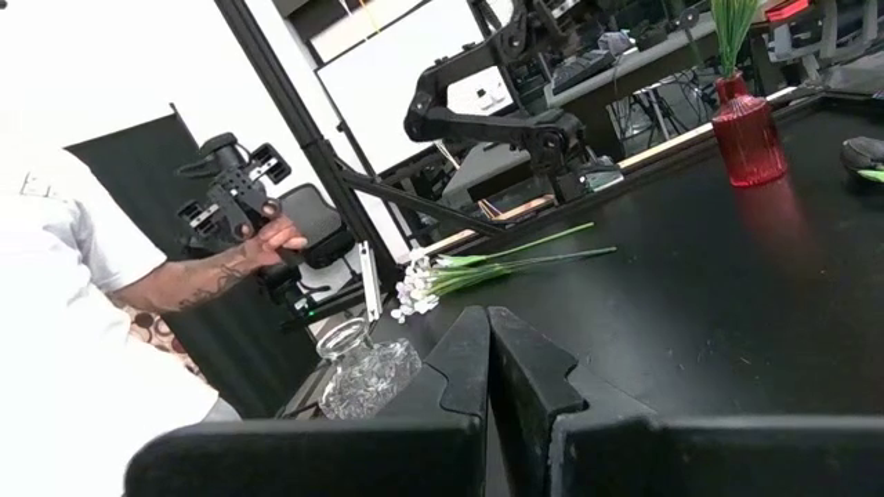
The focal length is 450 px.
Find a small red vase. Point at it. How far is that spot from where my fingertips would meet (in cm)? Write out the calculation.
Where the fingertips would meet: at (494, 326), depth: about 10.9 cm
Small red vase: at (747, 135), depth: about 49.9 cm
Ahead = object depth - fingertip depth = 49.9 - 10.9 = 39.0 cm
Right of the fingertips: about 32.2 cm
Down from the fingertips: about -14.6 cm
Distance = sqrt(ahead^2 + right^2 + down^2) = sqrt(39.0^2 + 32.2^2 + (-14.6)^2) = 52.6 cm
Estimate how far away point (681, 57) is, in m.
0.97
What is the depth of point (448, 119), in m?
0.79
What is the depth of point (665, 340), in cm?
36.1
